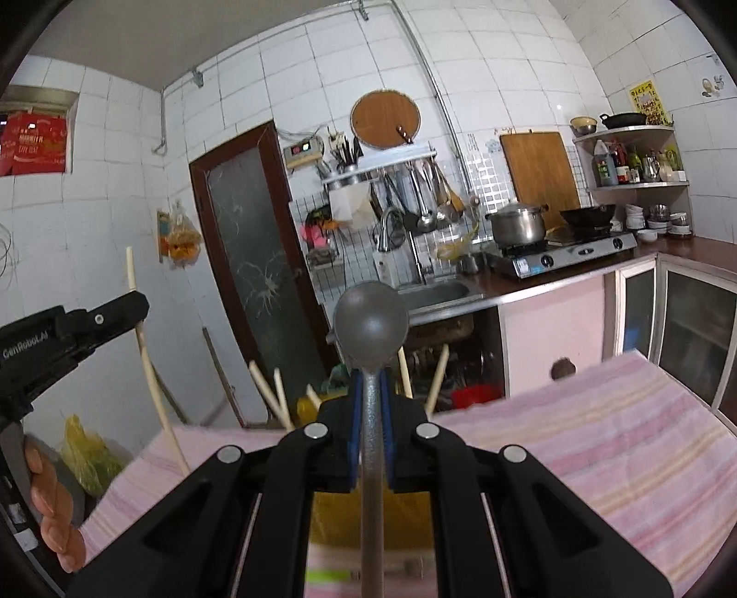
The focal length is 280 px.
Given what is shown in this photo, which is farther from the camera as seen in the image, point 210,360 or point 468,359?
point 210,360

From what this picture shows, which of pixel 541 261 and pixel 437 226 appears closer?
pixel 541 261

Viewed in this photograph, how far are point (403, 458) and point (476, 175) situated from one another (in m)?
1.520

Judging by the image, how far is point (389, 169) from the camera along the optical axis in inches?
51.30

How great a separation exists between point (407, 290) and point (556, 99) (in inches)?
61.36

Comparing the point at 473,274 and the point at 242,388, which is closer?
the point at 473,274

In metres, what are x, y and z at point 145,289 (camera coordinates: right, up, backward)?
(-1.271, 0.072, -1.239)

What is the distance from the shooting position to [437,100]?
4.005 ft

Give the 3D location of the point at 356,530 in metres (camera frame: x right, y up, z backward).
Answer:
(-0.012, -0.212, -0.201)

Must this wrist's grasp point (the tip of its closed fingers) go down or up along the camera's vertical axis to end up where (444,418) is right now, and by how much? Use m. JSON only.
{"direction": "down", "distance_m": 0.142}

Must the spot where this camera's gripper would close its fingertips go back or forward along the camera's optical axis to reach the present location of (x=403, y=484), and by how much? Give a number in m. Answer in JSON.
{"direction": "back", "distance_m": 0.068}

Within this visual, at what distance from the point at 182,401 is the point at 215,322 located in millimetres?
579

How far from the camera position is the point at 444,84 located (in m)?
1.188

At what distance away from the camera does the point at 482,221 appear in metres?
1.340

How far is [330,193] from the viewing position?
1269 mm

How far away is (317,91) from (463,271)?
1.294m

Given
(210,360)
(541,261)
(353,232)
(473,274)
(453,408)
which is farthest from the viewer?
(210,360)

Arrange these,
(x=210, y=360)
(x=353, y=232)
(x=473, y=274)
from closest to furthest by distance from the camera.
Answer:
(x=473, y=274)
(x=353, y=232)
(x=210, y=360)

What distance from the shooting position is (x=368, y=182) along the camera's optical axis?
4.277 ft

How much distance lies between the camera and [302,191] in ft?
4.638

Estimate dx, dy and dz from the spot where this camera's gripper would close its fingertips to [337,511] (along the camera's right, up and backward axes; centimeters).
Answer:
(-2.9, -14.6, -6.8)

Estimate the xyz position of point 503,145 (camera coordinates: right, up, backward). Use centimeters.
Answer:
(72.2, 84.7, -123.9)

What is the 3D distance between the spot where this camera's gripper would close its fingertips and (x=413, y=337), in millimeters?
921

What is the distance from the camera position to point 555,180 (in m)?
1.236

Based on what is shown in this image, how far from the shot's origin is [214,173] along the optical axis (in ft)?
4.748

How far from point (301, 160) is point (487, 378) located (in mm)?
1438

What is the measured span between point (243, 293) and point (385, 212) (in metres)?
0.988
